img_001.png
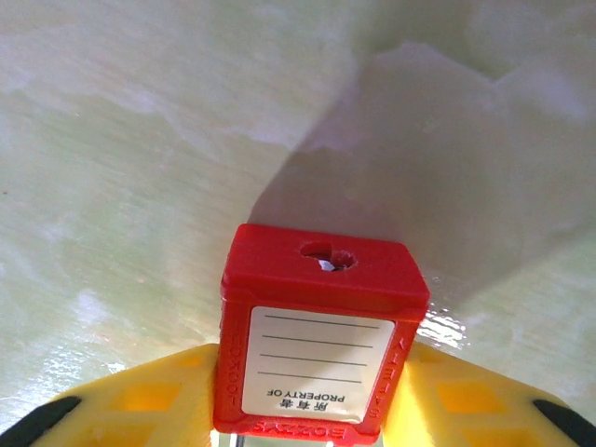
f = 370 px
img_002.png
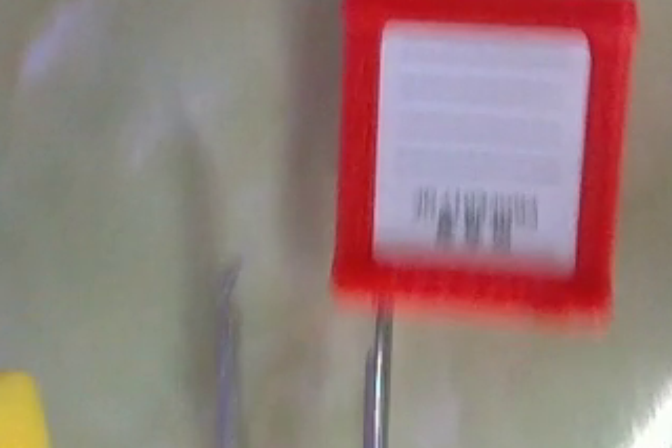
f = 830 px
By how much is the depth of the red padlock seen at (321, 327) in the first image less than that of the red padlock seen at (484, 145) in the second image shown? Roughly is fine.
5 cm
